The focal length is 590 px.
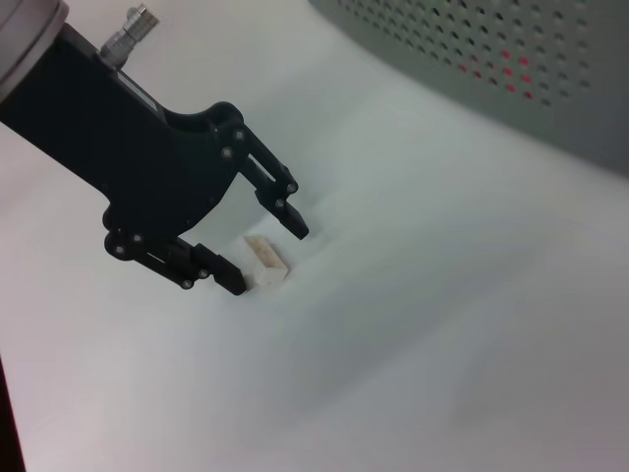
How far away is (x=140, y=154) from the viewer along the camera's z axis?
0.224 metres

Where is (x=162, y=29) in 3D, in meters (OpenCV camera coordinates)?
(-0.140, -0.187, 0.533)

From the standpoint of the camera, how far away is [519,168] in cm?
30.4

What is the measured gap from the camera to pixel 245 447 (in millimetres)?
281

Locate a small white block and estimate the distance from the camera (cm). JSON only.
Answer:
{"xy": [266, 265], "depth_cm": 33.2}

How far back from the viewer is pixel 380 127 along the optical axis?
36.0 cm

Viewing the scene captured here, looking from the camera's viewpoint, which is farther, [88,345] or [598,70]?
[88,345]

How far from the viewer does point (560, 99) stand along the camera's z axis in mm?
263

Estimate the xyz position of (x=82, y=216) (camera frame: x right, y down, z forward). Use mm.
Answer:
(-171, -16, 430)

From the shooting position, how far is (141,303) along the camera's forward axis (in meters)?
0.359

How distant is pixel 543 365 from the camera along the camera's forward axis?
24.8 centimetres

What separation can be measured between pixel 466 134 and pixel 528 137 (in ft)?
0.117

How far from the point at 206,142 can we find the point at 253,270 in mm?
117

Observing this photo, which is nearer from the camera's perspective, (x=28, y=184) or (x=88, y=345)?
(x=88, y=345)

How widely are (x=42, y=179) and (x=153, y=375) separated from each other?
234 mm

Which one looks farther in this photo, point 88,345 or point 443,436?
point 88,345

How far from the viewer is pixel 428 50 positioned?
316mm

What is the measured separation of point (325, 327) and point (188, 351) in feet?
0.266
